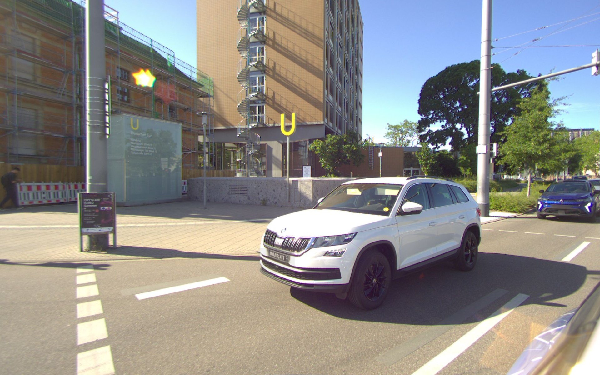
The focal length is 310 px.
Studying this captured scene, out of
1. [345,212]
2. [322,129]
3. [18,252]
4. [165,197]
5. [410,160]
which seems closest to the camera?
[345,212]

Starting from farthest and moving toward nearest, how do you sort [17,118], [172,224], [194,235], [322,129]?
[322,129], [17,118], [172,224], [194,235]

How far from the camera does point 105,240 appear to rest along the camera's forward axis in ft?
23.2

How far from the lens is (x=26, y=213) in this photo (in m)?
11.6

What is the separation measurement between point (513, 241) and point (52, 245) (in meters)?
11.4

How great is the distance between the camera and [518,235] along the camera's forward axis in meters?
9.01

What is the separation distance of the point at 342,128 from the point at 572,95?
33.8m

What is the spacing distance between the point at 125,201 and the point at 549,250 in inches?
608

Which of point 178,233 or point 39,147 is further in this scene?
point 39,147

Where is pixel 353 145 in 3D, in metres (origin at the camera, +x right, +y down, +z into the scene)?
(6.46, -4.13, 34.76)

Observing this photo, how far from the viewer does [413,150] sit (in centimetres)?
3942

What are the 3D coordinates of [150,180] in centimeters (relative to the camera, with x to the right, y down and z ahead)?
(-727, -16, 1547)

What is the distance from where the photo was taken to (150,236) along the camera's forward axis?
322 inches

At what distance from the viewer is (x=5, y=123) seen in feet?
53.2

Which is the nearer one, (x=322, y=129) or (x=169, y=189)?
(x=169, y=189)

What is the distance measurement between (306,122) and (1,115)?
27.4m

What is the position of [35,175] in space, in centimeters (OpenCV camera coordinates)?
(-1266, -38, 1509)

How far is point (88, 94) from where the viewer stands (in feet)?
22.5

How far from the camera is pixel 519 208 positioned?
15.2 metres

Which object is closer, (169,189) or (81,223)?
(81,223)

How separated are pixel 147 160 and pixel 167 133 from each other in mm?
1870

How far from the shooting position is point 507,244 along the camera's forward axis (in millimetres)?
7850

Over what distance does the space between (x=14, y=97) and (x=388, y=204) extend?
22136 mm
